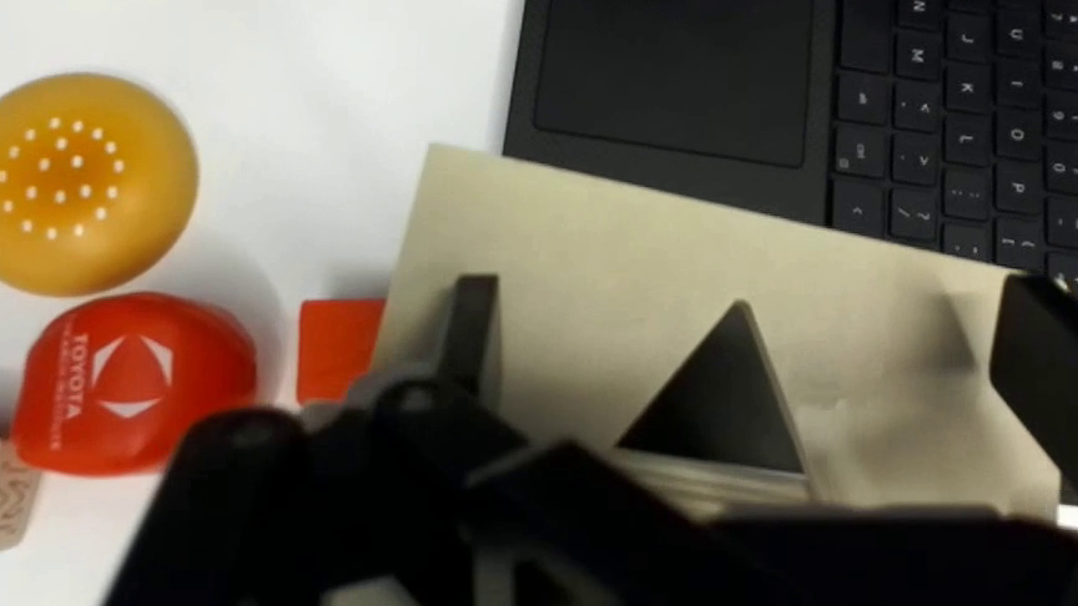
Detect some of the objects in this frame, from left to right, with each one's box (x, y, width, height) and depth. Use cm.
red Toyota ball: [11, 293, 246, 183]; 23.0 cm
red block: [297, 299, 89, 104]; 25.4 cm

